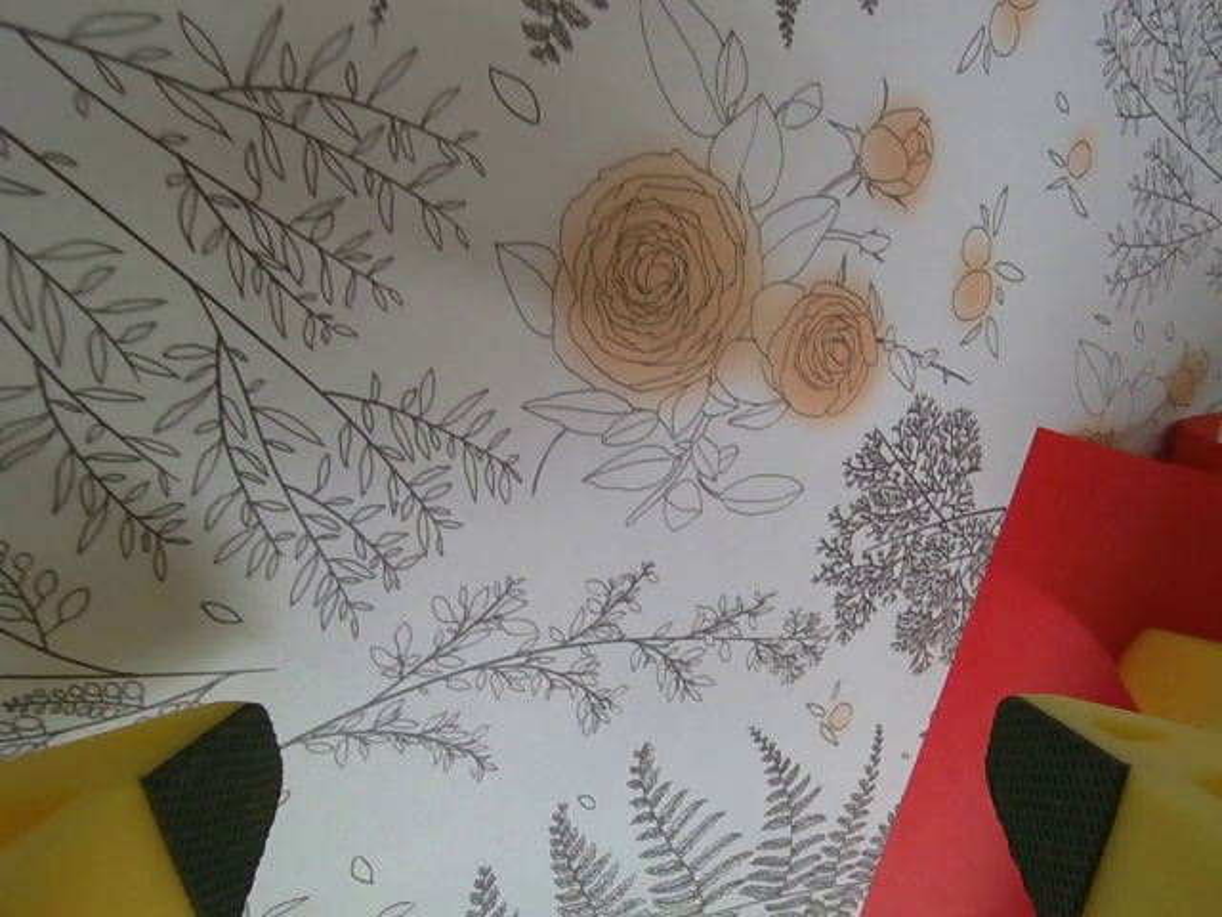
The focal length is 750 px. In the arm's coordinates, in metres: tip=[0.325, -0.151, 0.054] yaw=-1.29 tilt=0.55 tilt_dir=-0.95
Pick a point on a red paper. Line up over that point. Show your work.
Red paper: pixel (1110, 545)
Where the gripper would land: (512, 607)
Gap right in the image ~ 0.158 m
Gap up in the image ~ -0.019 m (as if seen from straight overhead; perspective puts the point's pixel above the landing spot)
Image right, in the arm's axes = (cos(yaw), sin(yaw)) = (cos(-1.29), sin(-1.29)) = (0.277, -0.961)
Image up, in the arm's axes = (-sin(yaw), cos(yaw)) = (0.961, 0.277)
Move = gap right * image right + gap up * image up = 0.158 * (0.277, -0.961) + (-0.019) * (0.961, 0.277) = (0.026, -0.157) m
Goal = tip + move = (0.325, -0.151) + (0.026, -0.157) = (0.351, -0.308) m
Distance to move = sqrt(0.026**2 + (-0.157)**2) = 0.159 m
Already lined up (within 0.02 m)? 0.159 >= 0.02, so no
